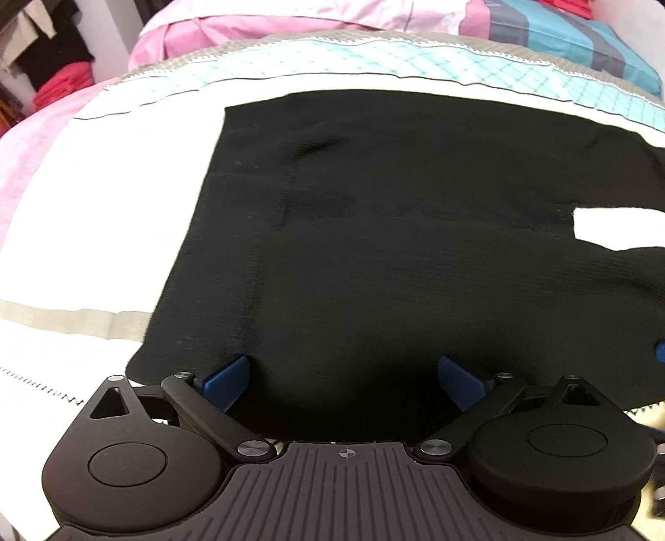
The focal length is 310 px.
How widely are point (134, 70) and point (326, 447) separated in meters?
0.58

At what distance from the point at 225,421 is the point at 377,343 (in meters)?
0.09

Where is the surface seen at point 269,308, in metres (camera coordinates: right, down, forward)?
(-0.040, 0.014, 0.165)

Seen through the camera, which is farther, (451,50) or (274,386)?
(451,50)

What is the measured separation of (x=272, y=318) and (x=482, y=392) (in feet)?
0.36

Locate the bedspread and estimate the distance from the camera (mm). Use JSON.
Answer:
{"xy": [104, 207], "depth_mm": 222}

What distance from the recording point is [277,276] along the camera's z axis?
6.85 inches

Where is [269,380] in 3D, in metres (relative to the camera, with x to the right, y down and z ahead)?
(-0.036, 0.048, 0.144)

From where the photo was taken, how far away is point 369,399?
13.9 cm

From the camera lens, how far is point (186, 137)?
9.92 inches

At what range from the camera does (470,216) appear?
0.19 metres

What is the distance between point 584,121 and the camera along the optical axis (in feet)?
0.77

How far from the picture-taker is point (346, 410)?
13.8 centimetres

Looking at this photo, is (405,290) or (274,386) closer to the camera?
(274,386)

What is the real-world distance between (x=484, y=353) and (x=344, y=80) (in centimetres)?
28.7

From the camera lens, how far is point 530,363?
0.14 metres

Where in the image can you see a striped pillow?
(582,37)

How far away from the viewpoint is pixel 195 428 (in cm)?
7.2

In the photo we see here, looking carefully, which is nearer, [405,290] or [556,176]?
[405,290]
